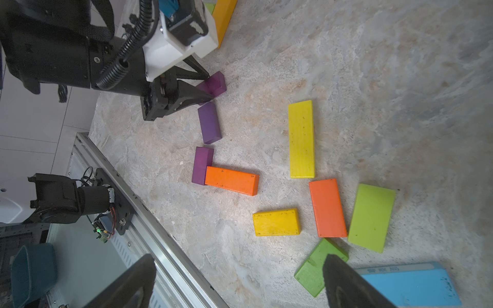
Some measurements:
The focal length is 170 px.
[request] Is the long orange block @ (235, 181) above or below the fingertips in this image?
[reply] above
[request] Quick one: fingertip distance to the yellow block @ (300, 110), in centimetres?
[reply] 18.6 cm
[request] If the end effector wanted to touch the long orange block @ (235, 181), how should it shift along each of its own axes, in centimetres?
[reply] left by 0.8 cm; down by 5.2 cm; forward by 16.1 cm
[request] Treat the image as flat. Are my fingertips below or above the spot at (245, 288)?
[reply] above
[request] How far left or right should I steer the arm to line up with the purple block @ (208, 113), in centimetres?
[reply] left by 5.6 cm
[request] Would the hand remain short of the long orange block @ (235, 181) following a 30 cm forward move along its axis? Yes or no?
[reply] no
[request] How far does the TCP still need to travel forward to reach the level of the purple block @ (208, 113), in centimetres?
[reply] 23.8 cm
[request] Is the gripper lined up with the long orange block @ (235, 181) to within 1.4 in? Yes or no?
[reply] no
